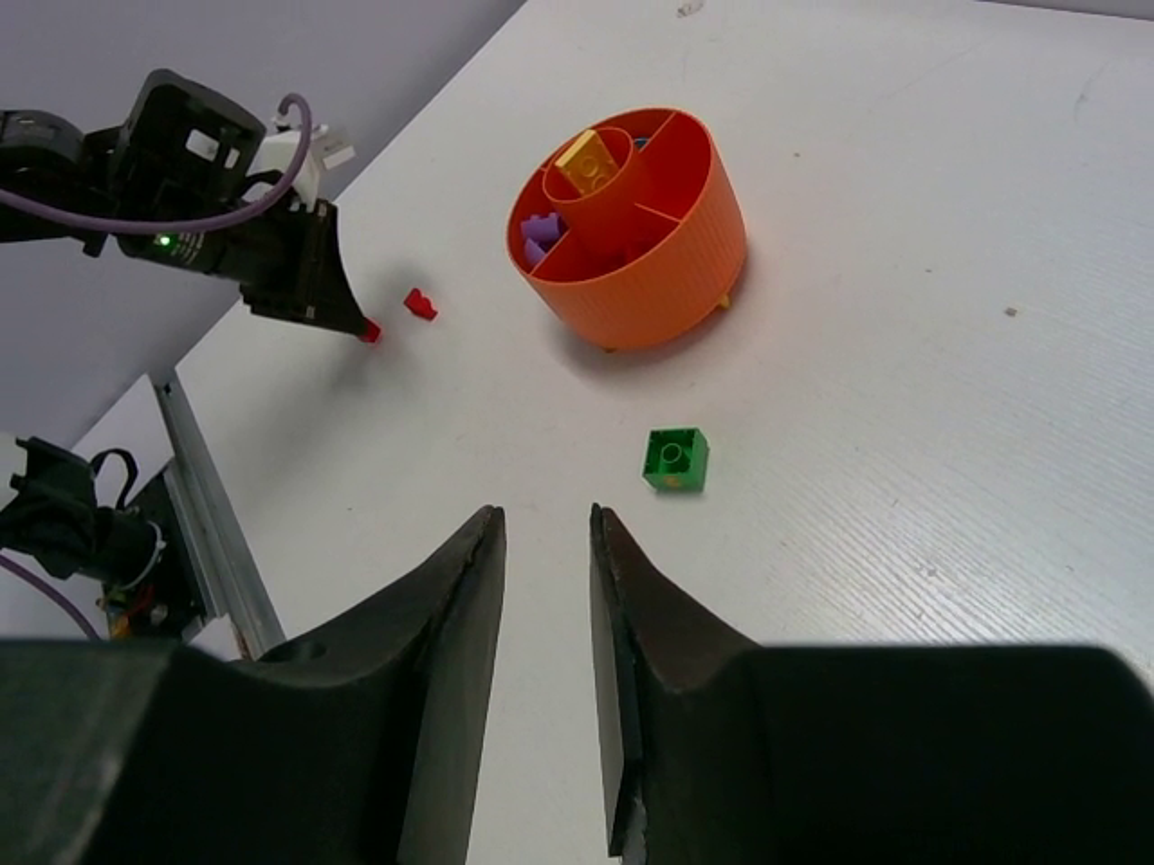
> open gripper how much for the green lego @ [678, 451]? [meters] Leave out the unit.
0.038
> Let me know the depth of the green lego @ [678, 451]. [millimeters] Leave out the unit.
434
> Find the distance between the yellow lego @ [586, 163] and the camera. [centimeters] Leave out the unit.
45.0
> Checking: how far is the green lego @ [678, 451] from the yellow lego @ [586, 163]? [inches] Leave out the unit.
7.6
